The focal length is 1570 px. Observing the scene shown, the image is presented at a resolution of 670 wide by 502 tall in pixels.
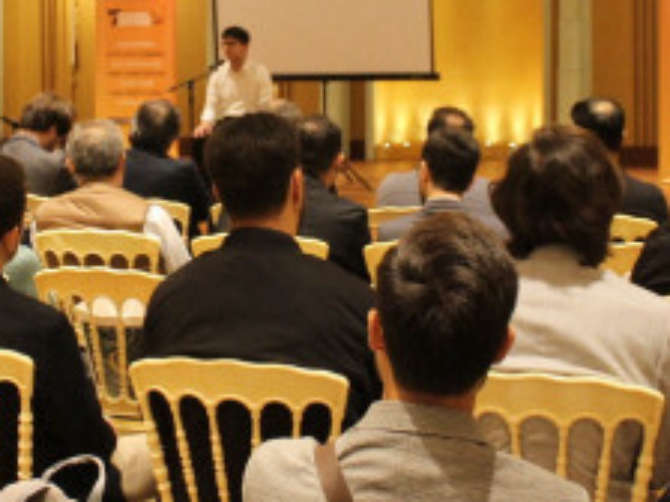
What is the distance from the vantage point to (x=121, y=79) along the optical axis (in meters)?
14.4

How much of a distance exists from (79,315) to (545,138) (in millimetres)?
1541

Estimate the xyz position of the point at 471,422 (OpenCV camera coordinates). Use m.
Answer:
(0.19, 0.24, 2.19)

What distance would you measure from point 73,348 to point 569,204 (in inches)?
43.8

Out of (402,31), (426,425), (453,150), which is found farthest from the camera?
(402,31)

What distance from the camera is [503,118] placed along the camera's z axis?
52.6 feet

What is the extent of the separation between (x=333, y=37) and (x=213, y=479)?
10390 millimetres

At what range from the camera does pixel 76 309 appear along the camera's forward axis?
14.7ft

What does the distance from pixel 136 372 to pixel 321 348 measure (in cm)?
47

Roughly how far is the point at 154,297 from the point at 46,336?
0.34 meters

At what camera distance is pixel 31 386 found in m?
3.13

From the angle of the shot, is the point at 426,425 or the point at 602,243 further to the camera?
the point at 602,243

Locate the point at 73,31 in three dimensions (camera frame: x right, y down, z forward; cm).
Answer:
(-267, -224, 1584)

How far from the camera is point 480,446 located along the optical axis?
216cm

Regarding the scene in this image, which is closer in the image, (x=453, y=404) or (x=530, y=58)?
(x=453, y=404)

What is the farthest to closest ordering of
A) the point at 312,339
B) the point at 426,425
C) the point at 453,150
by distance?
1. the point at 453,150
2. the point at 312,339
3. the point at 426,425

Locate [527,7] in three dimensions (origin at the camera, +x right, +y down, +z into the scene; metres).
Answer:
(1.95, -2.47, 15.93)

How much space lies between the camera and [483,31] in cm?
1601

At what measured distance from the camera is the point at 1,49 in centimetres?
1597

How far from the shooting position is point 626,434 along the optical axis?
3.07 meters

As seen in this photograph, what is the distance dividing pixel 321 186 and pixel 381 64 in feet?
24.4

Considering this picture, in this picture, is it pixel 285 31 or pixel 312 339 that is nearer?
pixel 312 339

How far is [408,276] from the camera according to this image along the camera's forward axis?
7.59ft
